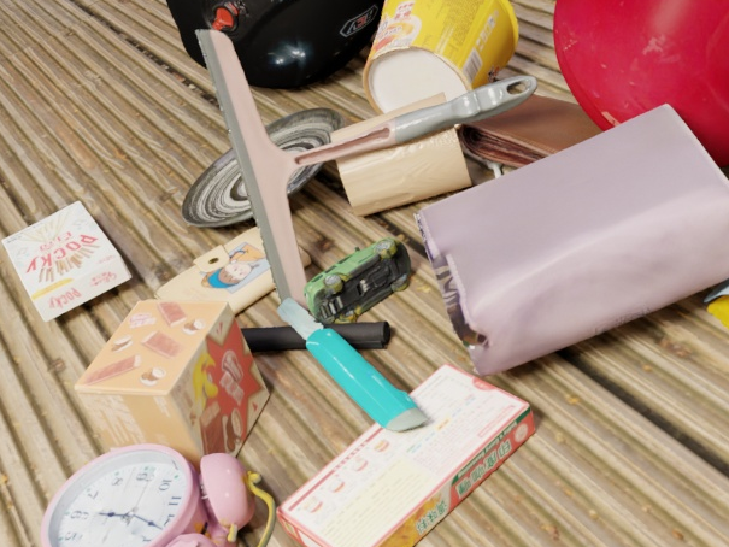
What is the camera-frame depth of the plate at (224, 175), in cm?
104.3
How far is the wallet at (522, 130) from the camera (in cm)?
94.7
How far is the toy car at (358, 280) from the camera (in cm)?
85.9
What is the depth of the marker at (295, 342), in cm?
84.0
